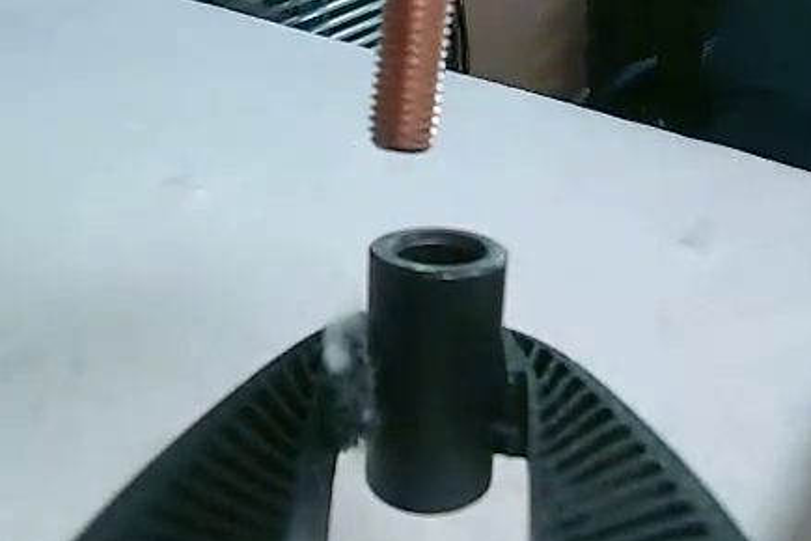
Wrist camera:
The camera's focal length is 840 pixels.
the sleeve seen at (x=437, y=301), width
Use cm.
~2.0 cm
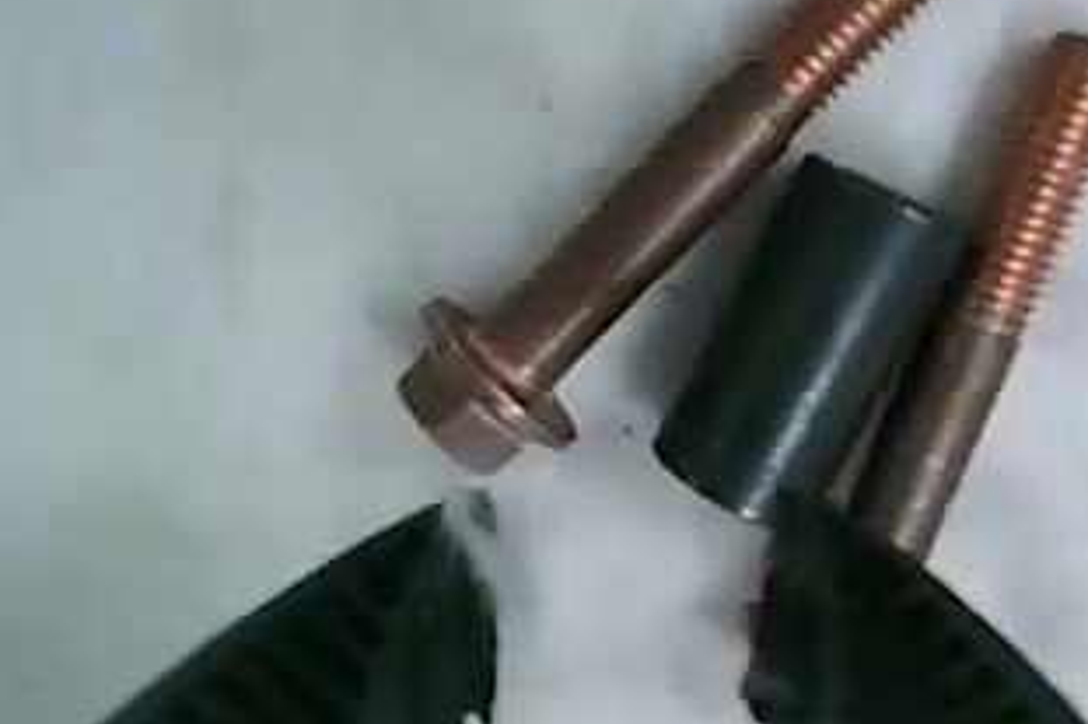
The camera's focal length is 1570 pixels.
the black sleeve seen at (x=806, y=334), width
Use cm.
~1.8 cm
